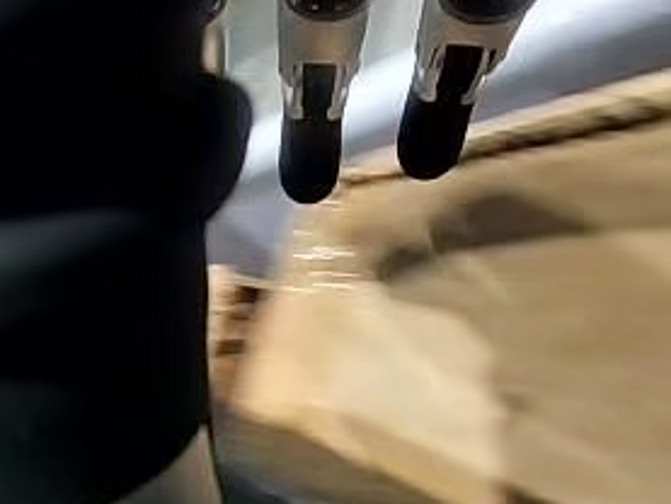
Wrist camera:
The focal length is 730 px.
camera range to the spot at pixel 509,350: 0.13m
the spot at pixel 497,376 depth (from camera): 0.13m
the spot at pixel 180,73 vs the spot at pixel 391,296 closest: the spot at pixel 180,73
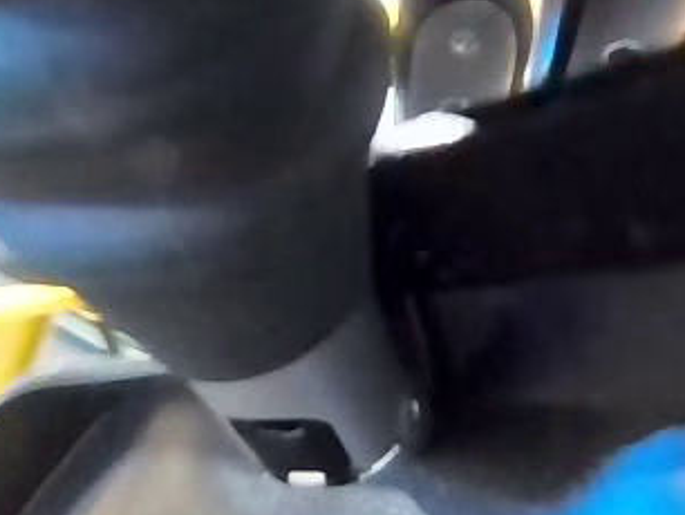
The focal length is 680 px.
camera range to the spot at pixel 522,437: 0.11m
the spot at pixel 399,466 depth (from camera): 0.11m
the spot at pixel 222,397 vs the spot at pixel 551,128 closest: the spot at pixel 551,128
